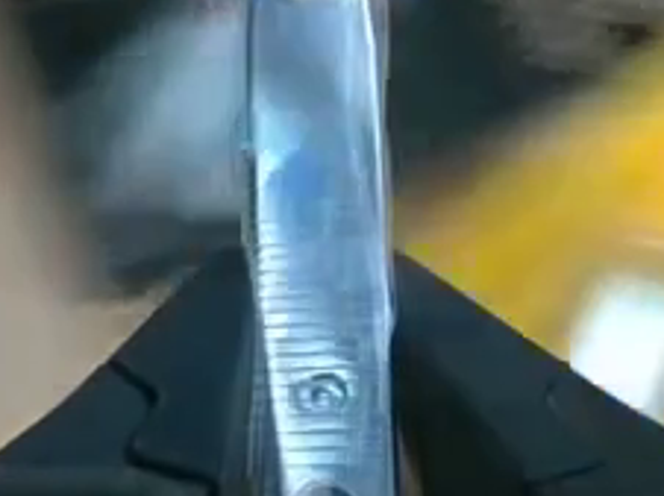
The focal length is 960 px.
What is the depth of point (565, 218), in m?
0.193
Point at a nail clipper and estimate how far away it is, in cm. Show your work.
Pixel: (315, 277)
Edge pixels: (251, 270), (389, 266)
Apparent size = √((389 − 251)² + (270 − 266)²) = 138 px
Actual size ≈ 1.2 cm
Distance from the camera = focal length × actual size ÷ apparent size = 960 × 1.2 ÷ 138 = 8.3 cm
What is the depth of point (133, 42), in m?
0.246
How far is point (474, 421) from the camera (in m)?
0.068
